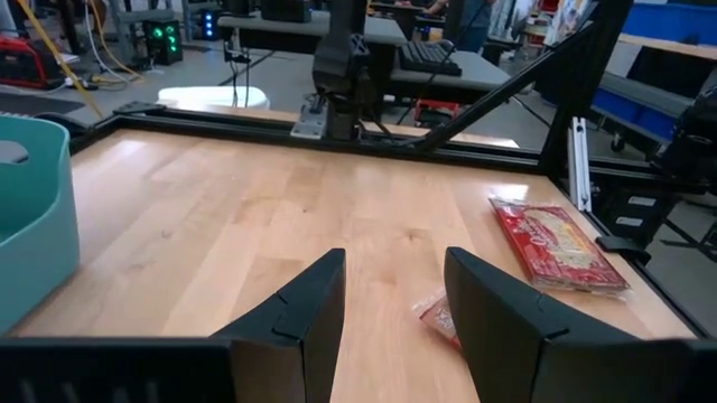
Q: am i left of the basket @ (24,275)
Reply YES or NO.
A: NO
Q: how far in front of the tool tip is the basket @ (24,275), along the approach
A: The basket @ (24,275): 4.9 in.
